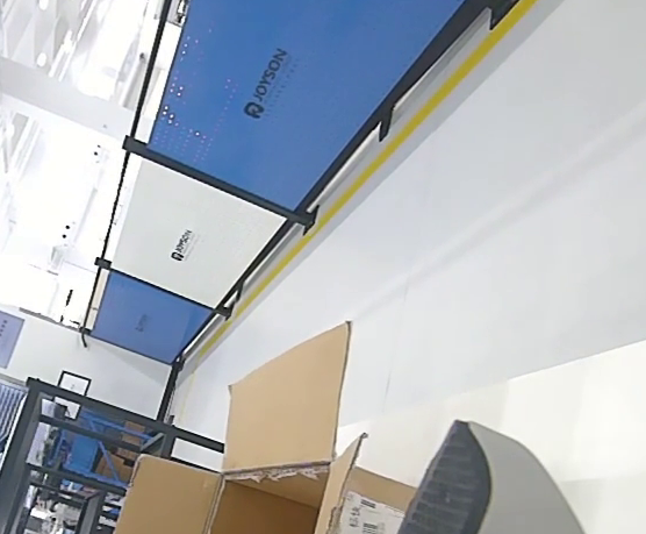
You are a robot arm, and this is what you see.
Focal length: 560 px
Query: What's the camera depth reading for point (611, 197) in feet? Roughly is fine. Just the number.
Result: 5
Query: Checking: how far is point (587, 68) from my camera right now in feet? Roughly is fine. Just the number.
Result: 6
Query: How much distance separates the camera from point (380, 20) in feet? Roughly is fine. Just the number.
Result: 9
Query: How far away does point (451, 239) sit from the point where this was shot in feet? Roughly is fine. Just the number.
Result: 7
